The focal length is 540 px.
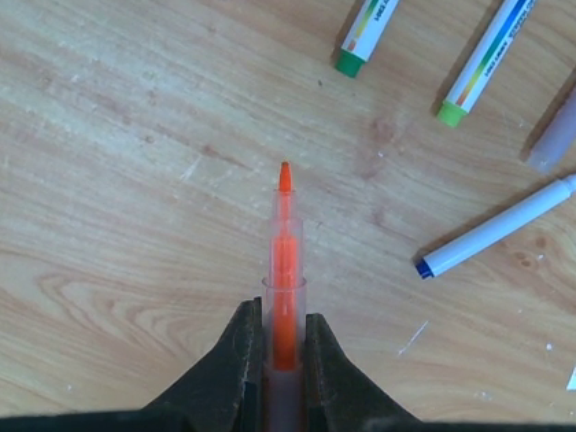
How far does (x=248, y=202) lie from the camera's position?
22.4 cm

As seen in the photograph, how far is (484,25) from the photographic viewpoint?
0.209 m

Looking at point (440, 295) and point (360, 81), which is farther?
point (440, 295)

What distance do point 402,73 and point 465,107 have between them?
0.028 meters

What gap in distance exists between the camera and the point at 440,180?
0.748 ft

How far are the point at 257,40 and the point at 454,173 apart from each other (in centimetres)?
9.7

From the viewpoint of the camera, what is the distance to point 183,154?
0.215 metres

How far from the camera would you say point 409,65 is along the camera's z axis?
0.694 ft

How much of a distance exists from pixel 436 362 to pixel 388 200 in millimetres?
89

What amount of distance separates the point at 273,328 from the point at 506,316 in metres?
0.170

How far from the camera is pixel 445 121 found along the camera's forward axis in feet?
0.699

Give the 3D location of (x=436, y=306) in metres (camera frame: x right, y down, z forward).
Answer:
(0.070, 0.042, 0.248)

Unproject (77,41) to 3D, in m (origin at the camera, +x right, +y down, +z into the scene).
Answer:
(-0.077, -0.063, 0.199)

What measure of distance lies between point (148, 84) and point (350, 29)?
0.079 meters

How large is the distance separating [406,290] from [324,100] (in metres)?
0.094

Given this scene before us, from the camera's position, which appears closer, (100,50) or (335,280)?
(100,50)

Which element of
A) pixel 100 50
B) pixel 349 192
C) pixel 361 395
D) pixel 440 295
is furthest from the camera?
pixel 440 295

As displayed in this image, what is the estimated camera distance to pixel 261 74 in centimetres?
20.8

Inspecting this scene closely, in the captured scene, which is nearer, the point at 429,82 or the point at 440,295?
the point at 429,82

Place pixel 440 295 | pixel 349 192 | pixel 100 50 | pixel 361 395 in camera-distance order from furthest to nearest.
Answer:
pixel 440 295 > pixel 349 192 > pixel 100 50 > pixel 361 395

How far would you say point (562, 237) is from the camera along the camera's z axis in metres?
0.242

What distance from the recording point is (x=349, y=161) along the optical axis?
0.222 metres

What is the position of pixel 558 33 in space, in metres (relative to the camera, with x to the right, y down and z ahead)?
(0.106, -0.071, 0.212)
